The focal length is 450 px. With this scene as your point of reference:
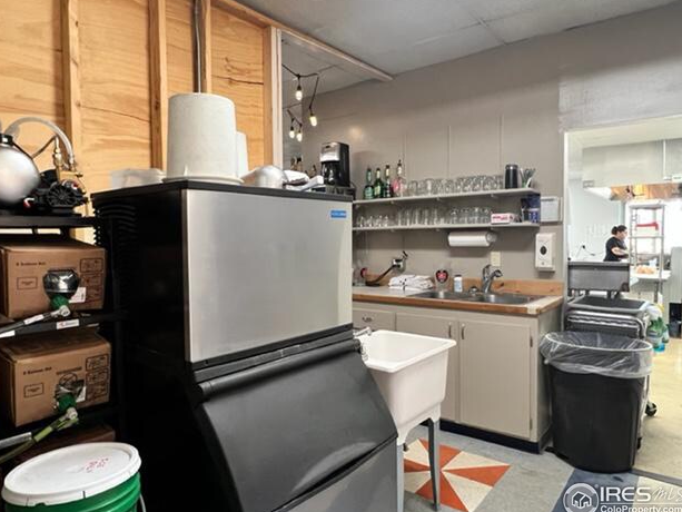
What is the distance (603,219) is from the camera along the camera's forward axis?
274 inches

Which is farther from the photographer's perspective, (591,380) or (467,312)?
(467,312)

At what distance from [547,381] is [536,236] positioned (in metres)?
1.07

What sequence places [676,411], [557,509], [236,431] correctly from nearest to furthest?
[236,431]
[557,509]
[676,411]

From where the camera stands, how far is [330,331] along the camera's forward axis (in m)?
1.64

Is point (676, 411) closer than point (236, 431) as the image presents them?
No

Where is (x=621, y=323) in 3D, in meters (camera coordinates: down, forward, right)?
(0.44, 2.92, 1.81)

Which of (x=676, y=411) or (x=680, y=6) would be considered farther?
(x=676, y=411)

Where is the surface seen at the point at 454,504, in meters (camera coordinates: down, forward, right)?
(1.31, 2.38, 0.60)

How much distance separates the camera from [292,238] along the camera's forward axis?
1.47m

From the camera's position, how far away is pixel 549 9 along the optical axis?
295 cm

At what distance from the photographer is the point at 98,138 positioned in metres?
2.23

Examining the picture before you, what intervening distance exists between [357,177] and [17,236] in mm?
3281

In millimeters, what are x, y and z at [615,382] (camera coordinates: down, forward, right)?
(724, 2582, 1575)

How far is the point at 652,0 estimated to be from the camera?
287cm

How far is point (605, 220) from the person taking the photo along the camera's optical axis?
22.7ft

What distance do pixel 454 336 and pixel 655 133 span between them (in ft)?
12.0

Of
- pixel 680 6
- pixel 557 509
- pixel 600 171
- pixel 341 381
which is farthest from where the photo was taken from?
pixel 600 171

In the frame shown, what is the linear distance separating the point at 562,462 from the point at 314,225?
7.80ft

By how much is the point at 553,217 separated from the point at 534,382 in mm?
1226

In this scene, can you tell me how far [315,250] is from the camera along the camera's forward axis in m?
1.56

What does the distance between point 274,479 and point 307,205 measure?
83cm

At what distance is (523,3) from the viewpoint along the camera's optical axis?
2868mm
